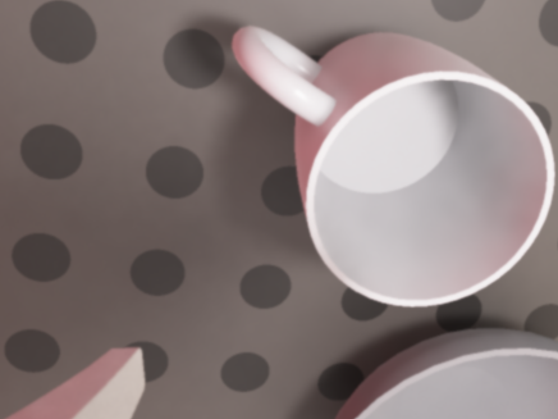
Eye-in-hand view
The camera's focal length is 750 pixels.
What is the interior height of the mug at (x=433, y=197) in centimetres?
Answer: 7.7 centimeters
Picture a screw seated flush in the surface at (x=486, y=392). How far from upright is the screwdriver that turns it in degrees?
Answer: 0 deg
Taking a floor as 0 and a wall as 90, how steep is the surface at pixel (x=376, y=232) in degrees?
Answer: 85 deg
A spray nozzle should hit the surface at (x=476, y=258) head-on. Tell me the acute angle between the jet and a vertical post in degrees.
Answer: 89 deg
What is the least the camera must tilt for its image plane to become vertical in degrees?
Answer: 64 deg
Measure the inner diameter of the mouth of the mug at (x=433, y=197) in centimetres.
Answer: 7.5 centimeters
